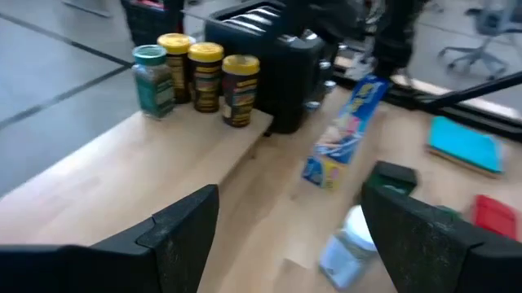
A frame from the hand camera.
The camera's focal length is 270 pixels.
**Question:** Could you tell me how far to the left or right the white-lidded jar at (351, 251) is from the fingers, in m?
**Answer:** 0.078 m right

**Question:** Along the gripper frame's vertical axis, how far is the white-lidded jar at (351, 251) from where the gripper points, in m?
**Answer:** 0.132 m down

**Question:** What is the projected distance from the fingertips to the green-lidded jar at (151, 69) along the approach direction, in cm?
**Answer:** 29.5 cm

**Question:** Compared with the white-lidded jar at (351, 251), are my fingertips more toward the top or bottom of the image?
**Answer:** top

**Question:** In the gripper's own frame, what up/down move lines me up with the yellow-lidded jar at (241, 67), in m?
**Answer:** 0.035 m up

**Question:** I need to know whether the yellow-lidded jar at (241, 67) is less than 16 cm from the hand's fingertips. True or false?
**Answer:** false

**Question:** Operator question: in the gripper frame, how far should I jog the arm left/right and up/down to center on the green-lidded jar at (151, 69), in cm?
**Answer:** 17.1 cm left, 3.3 cm up

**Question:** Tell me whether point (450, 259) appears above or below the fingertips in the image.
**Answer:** below

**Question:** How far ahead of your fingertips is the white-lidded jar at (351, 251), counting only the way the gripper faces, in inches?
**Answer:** 4.6 in

